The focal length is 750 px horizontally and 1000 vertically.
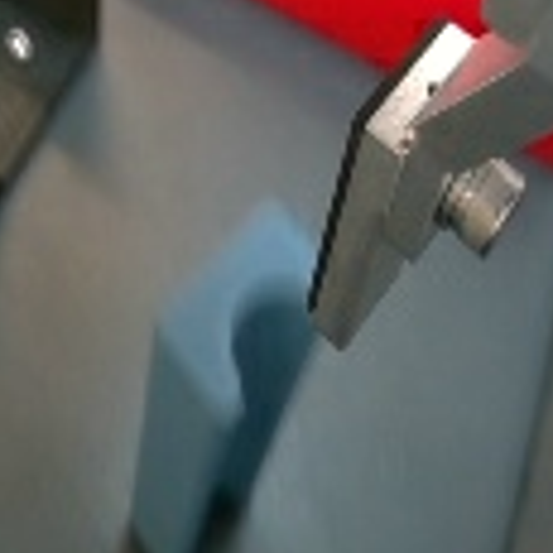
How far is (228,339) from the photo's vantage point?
164 mm

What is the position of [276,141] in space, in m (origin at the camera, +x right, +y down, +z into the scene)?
(-0.001, -0.043, 0.322)

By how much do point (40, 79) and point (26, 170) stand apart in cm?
3.2

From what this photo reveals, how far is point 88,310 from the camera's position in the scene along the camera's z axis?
0.889ft

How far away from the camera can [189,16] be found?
34.3 cm

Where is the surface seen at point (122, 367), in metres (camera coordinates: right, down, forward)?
(-0.055, 0.025, 0.264)

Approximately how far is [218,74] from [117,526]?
0.159 metres

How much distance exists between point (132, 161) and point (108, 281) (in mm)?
45

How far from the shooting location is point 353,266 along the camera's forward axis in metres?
0.130

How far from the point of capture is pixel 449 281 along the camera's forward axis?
31.2cm

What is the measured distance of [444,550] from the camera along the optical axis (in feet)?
0.871

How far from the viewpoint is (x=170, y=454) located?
0.188 m

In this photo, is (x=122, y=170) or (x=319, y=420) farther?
(x=122, y=170)

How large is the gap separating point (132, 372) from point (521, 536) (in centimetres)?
13.5

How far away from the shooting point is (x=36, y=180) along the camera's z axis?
289 millimetres

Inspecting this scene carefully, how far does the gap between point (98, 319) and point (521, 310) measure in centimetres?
16.4

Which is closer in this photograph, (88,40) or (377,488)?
(377,488)

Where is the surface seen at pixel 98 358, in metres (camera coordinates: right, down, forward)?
(-0.064, 0.022, 0.264)

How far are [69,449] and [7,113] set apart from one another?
4.35 inches

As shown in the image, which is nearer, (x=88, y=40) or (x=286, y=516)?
(x=286, y=516)

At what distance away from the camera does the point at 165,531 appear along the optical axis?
21.8cm
